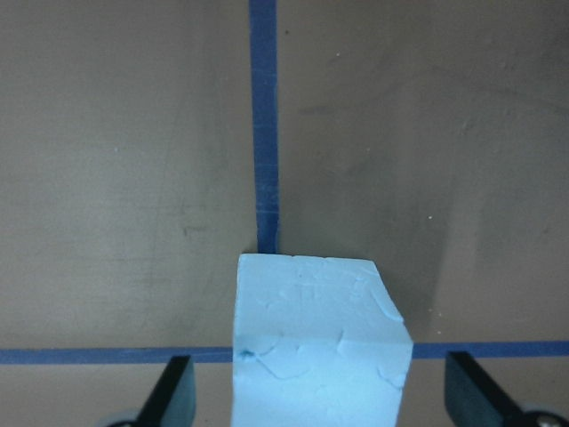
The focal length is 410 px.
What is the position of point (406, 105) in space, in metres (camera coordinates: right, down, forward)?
(0.047, -0.043, 0.163)

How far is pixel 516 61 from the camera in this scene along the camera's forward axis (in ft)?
0.52

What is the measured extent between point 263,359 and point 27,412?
0.17 m

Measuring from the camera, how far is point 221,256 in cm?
18.7

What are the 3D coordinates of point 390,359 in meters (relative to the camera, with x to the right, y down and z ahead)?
(0.034, 0.048, 0.135)

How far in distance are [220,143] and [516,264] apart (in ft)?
0.47

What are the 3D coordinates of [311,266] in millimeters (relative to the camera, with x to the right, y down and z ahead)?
(11, 23, 177)

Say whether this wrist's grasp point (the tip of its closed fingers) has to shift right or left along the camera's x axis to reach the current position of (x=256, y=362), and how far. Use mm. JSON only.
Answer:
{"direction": "left", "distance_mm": 21}

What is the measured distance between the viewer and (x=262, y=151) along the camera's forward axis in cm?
16.9

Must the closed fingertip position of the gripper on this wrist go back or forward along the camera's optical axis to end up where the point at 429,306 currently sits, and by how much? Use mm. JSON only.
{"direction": "forward", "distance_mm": 38}

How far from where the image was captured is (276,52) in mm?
155

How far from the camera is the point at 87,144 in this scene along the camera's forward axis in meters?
0.17

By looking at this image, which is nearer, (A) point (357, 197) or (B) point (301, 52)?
(B) point (301, 52)

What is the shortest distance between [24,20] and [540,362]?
0.28 meters

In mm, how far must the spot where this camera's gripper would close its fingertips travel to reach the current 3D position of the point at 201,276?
66

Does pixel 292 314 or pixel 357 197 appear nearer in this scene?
pixel 292 314

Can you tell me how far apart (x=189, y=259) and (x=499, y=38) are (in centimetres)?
15.4

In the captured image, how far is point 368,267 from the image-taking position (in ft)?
0.59

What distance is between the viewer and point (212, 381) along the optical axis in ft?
0.70

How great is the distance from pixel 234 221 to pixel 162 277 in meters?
0.04

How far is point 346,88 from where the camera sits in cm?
16.0

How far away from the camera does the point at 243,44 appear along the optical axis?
15.4 centimetres

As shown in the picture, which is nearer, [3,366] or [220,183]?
[220,183]

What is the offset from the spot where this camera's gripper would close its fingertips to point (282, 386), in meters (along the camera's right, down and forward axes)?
(-0.013, 0.000, -0.022)

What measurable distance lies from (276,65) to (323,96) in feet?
0.07

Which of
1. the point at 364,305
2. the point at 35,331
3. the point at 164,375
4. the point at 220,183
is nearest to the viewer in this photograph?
the point at 164,375

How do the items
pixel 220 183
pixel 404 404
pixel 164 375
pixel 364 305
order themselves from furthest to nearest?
pixel 404 404 → pixel 220 183 → pixel 364 305 → pixel 164 375
